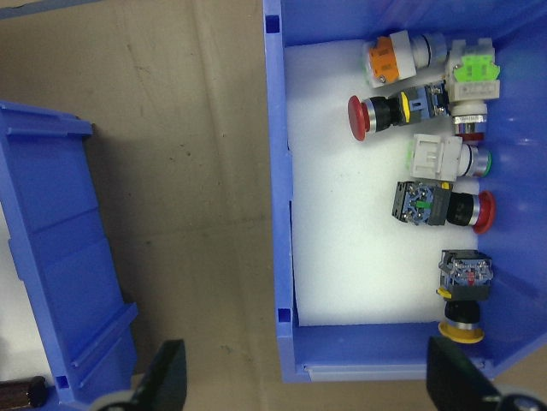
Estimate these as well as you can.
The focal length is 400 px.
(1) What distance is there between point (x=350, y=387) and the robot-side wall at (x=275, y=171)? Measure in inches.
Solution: 11.2 inches.
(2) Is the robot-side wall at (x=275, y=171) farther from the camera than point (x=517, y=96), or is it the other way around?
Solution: Point (x=517, y=96).
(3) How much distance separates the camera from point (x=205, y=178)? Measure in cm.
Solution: 39.6 centimetres.
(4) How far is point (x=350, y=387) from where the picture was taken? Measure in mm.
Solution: 424 millimetres.
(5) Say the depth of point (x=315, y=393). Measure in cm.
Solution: 42.6 centimetres.
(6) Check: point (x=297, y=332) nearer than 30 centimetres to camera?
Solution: Nope.
